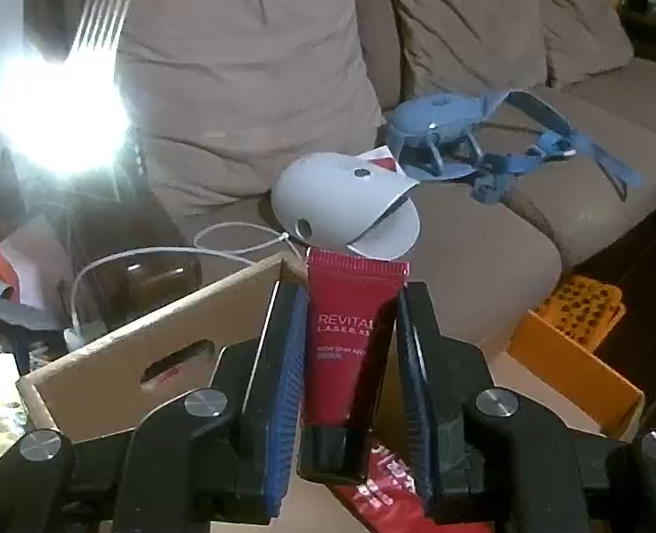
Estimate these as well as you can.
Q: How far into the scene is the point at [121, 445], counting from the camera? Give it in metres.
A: 0.080 metres
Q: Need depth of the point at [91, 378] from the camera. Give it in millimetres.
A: 362 millimetres
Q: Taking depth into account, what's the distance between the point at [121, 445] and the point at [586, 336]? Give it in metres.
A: 1.105 metres
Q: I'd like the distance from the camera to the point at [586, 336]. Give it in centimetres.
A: 102.7 centimetres
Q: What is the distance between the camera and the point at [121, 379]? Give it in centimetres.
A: 38.4 centimetres
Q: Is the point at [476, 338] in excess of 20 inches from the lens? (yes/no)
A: yes
